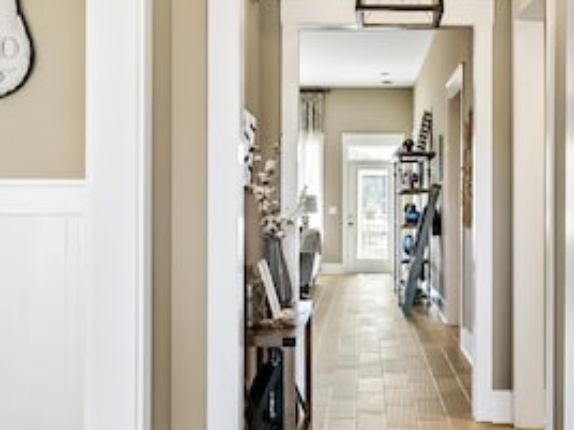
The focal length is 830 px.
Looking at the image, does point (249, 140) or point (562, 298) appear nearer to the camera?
point (562, 298)

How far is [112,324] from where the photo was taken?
2.40 meters

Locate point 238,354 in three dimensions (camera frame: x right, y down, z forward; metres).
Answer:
(-0.15, 0.44, 2.68)

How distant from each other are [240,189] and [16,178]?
2.28ft

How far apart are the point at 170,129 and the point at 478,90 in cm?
271

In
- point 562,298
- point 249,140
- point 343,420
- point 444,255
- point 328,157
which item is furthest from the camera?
point 328,157

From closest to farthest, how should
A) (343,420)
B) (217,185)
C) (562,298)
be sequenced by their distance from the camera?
(217,185)
(562,298)
(343,420)

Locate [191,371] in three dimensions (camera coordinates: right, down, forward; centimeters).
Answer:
(-29, 49, 268)

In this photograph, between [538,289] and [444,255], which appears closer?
[538,289]

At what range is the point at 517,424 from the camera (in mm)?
4634

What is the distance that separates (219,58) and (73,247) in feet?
2.43

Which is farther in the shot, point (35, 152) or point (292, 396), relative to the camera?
point (292, 396)

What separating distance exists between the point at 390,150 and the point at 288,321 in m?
10.7

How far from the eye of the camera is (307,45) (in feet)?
30.3

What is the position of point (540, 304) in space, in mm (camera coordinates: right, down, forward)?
(1419, 503, 4579)

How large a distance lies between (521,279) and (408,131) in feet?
28.9

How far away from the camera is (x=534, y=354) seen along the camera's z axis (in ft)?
15.0

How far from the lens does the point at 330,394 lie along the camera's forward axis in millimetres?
5479

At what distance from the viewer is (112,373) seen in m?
2.40

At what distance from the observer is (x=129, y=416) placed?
239 centimetres

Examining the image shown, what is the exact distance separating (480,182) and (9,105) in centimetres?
304

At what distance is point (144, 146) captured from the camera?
2388 millimetres

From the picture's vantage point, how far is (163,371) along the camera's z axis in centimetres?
264
